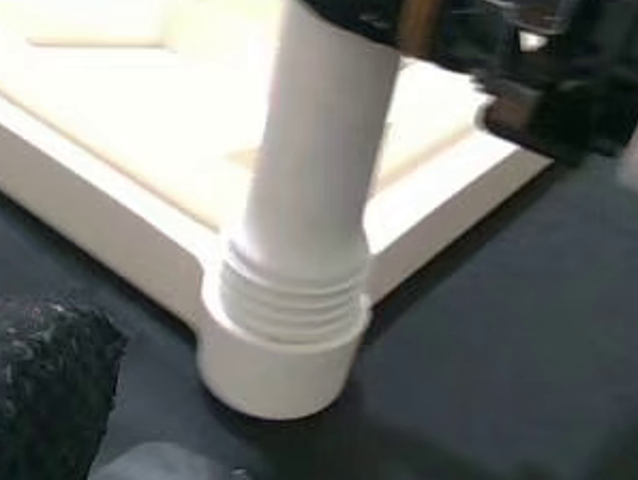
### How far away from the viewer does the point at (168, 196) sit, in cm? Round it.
36 centimetres or so.

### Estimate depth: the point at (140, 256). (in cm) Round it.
32 centimetres or so.

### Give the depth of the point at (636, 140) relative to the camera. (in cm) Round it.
I'd say 20 centimetres.

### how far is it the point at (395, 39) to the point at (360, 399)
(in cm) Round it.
14 centimetres

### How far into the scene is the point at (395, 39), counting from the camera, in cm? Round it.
The depth is 21 centimetres.

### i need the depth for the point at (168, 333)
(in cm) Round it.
I'd estimate 31 centimetres.

